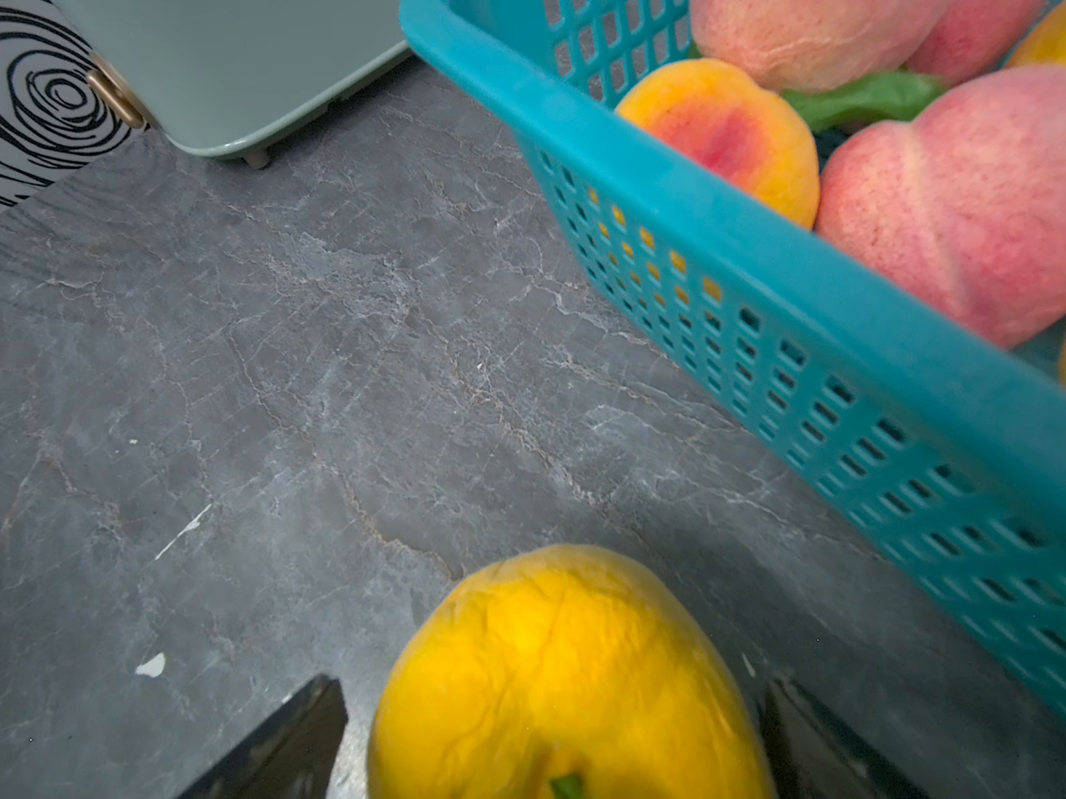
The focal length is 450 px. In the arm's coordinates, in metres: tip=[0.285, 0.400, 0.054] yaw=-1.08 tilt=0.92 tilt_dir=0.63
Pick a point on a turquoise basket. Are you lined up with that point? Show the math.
Turquoise basket: pixel (981, 437)
Where the gripper would land if lowered straight down: (555, 652)
Offset right in the picture ≈ 0.055 m
Offset up in the picture ≈ 0.022 m
Picture right, in the arm's axes = (cos(yaw), sin(yaw)) = (cos(-1.08), sin(-1.08)) = (0.471, -0.882)
Picture up, in the arm's axes = (-sin(yaw), cos(yaw)) = (0.882, 0.471)
Move = offset right · picture right + offset up · picture up = 0.055 · (0.471, -0.882) + 0.022 · (0.882, 0.471) = (0.045, -0.038) m
Target = tip + move = (0.285, 0.400) + (0.045, -0.038) = (0.330, 0.362) m
Length of the move = √(0.045² + (-0.038)²) = 0.059 m
Lined up (within 0.02 m)? 0.059 ≥ 0.02, so no
